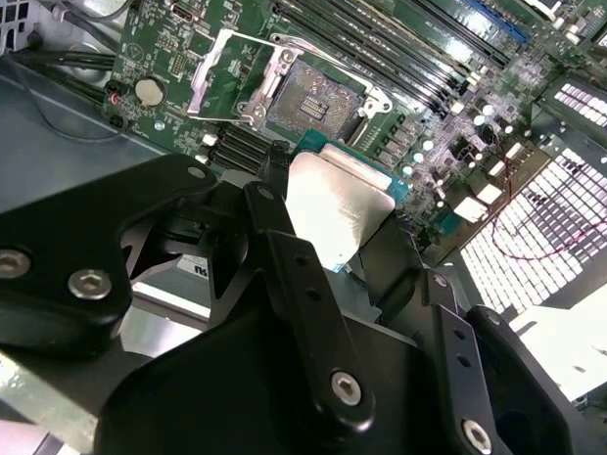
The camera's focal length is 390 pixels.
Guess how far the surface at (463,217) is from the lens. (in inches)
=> 13.3 in
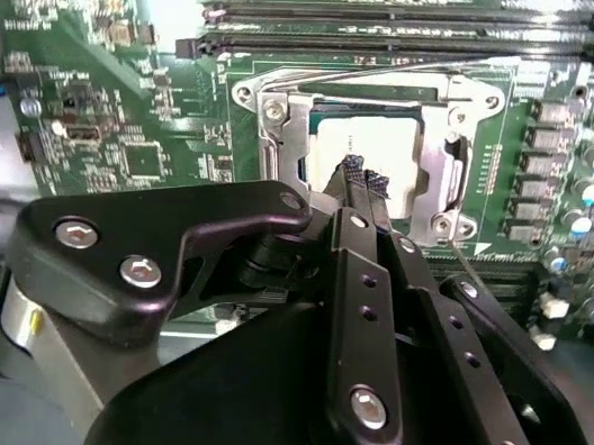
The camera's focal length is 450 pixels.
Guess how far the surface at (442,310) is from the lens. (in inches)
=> 3.7 in
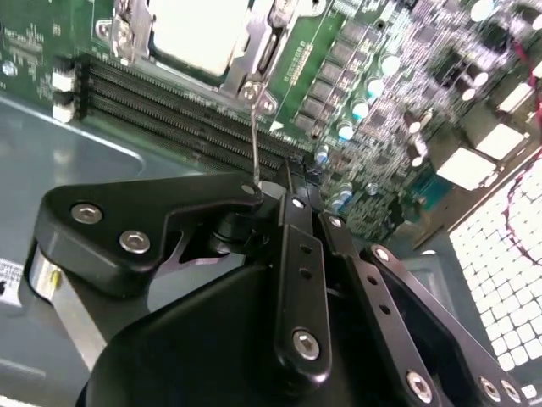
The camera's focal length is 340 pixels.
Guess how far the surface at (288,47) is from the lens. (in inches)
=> 6.6 in
